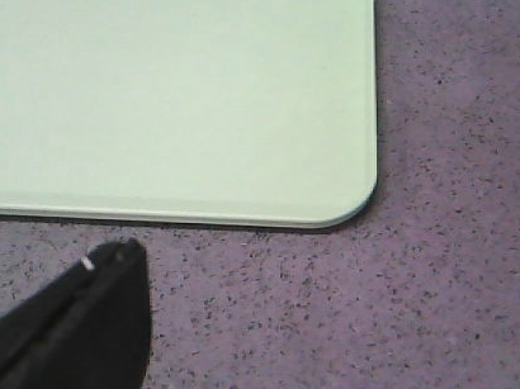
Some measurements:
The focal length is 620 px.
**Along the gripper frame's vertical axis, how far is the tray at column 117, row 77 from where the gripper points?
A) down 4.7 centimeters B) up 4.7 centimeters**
A

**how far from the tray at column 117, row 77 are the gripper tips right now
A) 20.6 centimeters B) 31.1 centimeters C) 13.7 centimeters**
B

